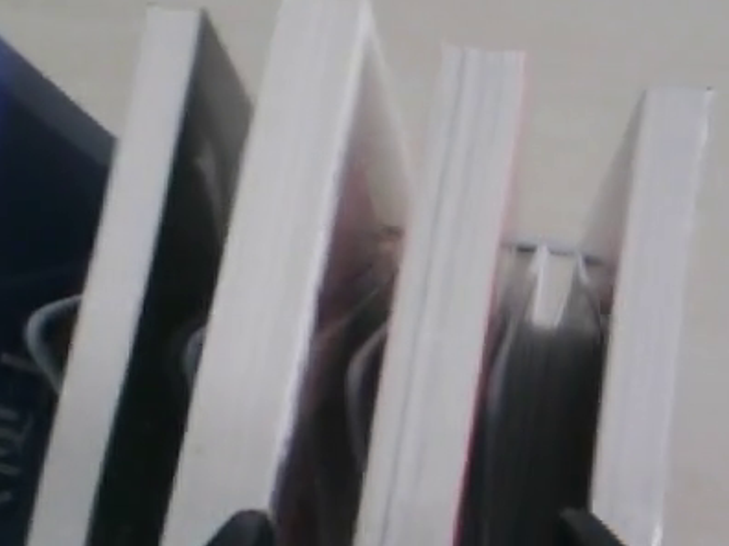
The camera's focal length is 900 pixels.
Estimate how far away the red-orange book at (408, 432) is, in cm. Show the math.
Real size ≈ 1.7 cm
Opposite edges: (375, 427), (469, 441)
Size in pixels = √((469 − 375)² + (441 − 427)²) = 95 px
Distance from the camera = focal length × real size / size in pixels = 900 × 1.7 / 95 = 16.1 cm
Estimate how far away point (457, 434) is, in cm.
15.5
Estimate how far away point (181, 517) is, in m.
0.158
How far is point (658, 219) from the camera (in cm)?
16.0
